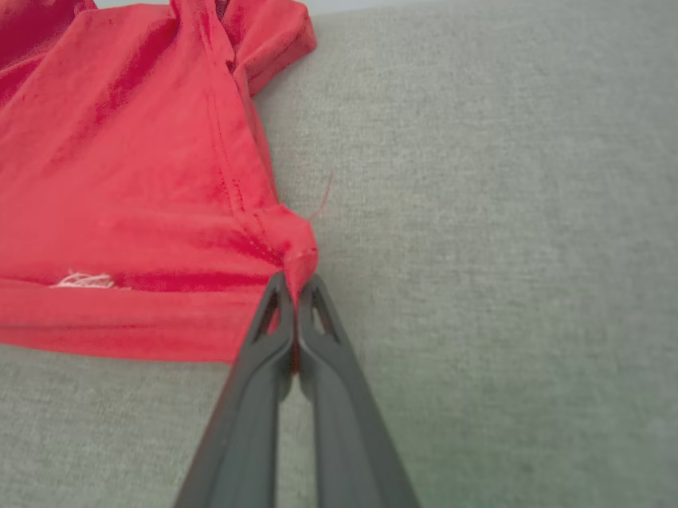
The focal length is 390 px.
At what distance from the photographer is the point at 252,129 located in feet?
0.553

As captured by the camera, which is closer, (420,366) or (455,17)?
(420,366)

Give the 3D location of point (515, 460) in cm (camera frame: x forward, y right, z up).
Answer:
(11.0, 4.8, -5.7)

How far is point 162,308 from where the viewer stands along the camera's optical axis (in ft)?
0.426

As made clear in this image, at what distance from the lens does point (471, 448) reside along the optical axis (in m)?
0.112

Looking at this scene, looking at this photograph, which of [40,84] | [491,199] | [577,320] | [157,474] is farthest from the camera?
[40,84]

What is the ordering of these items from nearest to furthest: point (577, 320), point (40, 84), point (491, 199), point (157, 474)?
1. point (157, 474)
2. point (577, 320)
3. point (491, 199)
4. point (40, 84)

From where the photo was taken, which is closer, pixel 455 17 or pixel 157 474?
pixel 157 474

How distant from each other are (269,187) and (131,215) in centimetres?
5.9

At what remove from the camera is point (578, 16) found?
0.740 ft

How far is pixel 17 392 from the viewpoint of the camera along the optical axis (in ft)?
0.397

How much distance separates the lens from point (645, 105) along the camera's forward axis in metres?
0.180

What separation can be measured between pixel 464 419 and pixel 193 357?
87mm

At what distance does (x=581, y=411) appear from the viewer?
0.381ft

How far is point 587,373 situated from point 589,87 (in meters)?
0.136

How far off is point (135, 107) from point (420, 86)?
0.488 feet

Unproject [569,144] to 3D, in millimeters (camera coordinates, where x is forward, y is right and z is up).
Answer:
(169, 93, 45)

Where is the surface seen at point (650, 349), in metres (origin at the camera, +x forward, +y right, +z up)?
(0.125, 0.093, -0.029)

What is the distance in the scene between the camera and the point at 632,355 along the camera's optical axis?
0.406ft

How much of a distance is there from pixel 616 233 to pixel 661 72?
0.105 m

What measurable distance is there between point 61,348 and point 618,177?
8.61 inches

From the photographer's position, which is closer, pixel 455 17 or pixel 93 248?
pixel 93 248

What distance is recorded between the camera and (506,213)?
15.1 cm
